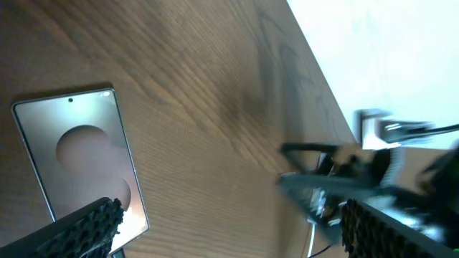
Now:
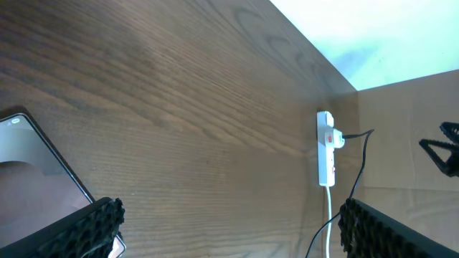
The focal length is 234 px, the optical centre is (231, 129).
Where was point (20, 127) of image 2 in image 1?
[107, 100]
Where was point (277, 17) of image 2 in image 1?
[311, 60]
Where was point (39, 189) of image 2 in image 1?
[104, 156]
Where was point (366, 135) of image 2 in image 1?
hidden
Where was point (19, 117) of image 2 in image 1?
[110, 91]
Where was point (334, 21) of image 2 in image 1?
[358, 78]
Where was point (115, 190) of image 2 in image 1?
[153, 174]
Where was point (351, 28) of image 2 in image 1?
[370, 88]
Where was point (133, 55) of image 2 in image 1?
[198, 63]
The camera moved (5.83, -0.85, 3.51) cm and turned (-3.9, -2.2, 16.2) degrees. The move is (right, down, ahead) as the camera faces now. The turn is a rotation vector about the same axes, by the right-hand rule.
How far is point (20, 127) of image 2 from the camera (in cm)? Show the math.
In image 1: (107, 100)
Lens distortion: small
Without the rotation = (107, 100) rotated by (3.9, 2.2, -16.2) degrees = (112, 119)
Parallax in x = 112 − 20 = 92 px
Pixels from centre = 112 − 231 = -119 px
Depth = (focal length × move right − pixels from centre × move ahead) / parallax = (234 × 5.83 − (-119) × 3.51) / 92 = (1364.22 − (-417.69)) / 92 = 1781.91 / 92 = 19.4 cm
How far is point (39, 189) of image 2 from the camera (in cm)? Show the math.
In image 1: (104, 156)
Lens distortion: small
Without the rotation = (104, 156) rotated by (3.9, 2.2, -16.2) degrees = (126, 172)
Parallax in x = 126 − 39 = 87 px
Pixels from centre = 126 − 231 = -105 px
Depth = (focal length × move right − pixels from centre × move ahead) / parallax = (234 × 5.83 − (-105) × 3.51) / 87 = (1364.22 − (-368.55)) / 87 = 1732.77 / 87 = 19.9 cm
